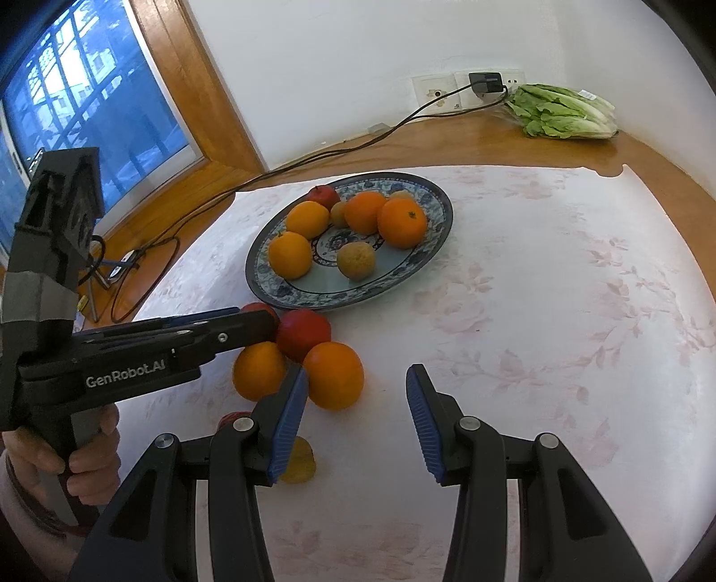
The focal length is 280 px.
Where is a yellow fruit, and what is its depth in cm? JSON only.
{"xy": [289, 251], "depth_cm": 19.5}
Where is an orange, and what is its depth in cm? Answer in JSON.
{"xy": [401, 219], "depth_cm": 17.6}
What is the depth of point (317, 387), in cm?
12.5
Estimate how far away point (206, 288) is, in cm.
25.7
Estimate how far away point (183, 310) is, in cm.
24.7
